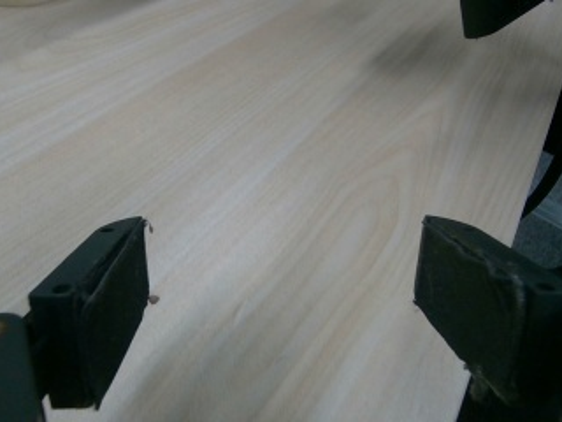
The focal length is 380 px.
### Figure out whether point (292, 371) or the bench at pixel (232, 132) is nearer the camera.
point (292, 371)

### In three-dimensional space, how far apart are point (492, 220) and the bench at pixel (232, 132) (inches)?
roughly 5.4 in

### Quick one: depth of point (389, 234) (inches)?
roughly 6.9 in

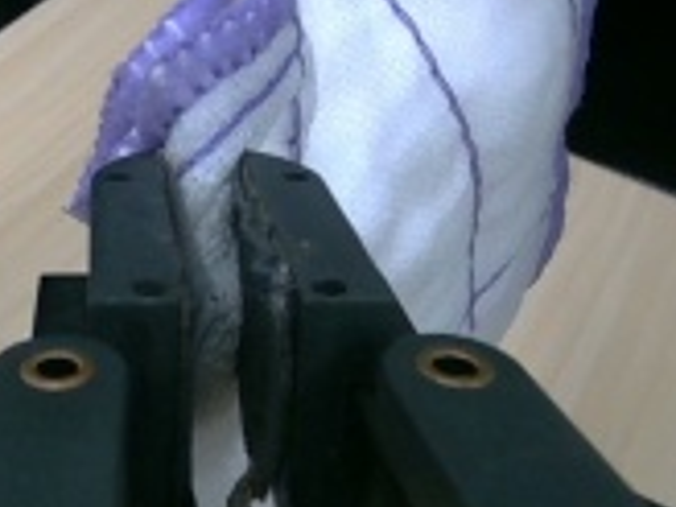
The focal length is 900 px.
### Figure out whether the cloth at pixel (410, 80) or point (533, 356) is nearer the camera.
the cloth at pixel (410, 80)

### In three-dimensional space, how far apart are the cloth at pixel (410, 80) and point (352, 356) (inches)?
roughly 3.1 in

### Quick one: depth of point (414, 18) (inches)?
roughly 5.8 in

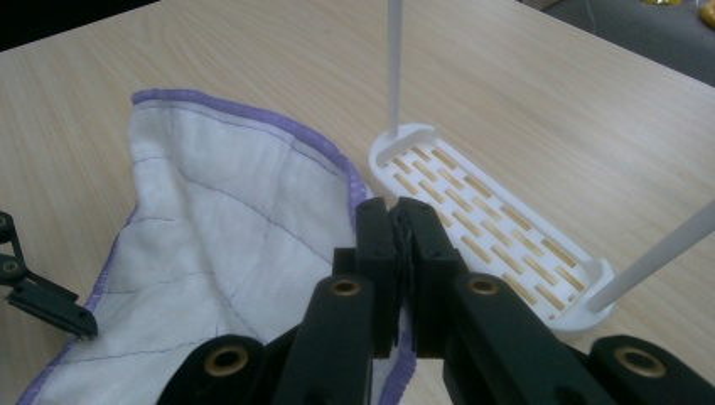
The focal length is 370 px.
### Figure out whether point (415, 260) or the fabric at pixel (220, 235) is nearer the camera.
point (415, 260)

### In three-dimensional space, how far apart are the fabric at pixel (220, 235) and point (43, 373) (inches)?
roughly 4.3 in

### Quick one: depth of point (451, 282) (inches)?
roughly 2.8 in

